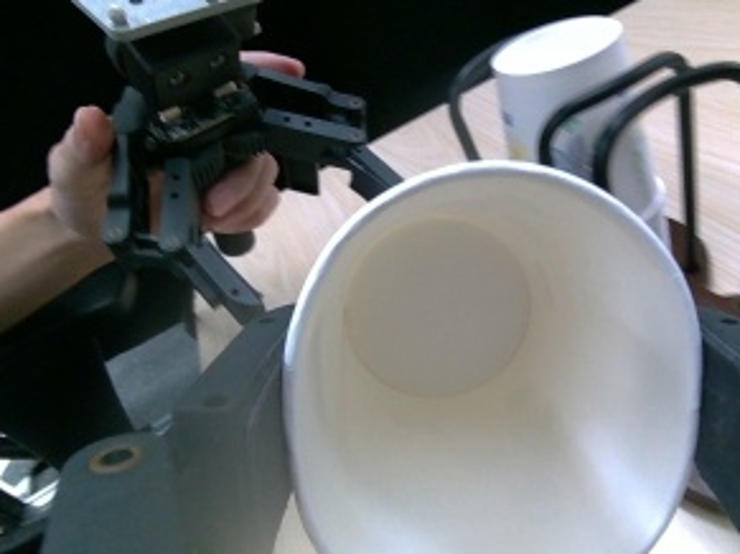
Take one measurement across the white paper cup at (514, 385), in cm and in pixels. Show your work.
True span ≈ 6.1 cm
Endpoints: (283, 385), (698, 385)
Span in the image = 698 - 283 = 415 px
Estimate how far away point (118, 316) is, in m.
0.407
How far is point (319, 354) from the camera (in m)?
0.091
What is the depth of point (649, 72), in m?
0.198
